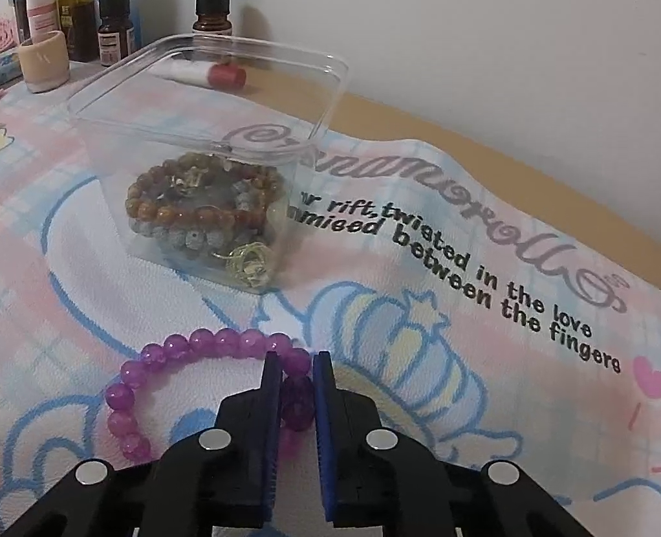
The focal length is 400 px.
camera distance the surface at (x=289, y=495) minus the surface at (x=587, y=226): -6.0 inches
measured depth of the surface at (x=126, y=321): 5.6 inches
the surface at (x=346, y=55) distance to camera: 12.5 inches
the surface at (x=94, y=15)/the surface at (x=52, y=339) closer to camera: the surface at (x=52, y=339)
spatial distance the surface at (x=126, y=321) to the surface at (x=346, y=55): 11.4 inches
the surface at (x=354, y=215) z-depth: 7.7 inches
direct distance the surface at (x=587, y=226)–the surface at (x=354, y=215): 7.8 inches
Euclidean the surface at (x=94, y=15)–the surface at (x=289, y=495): 17.3 inches
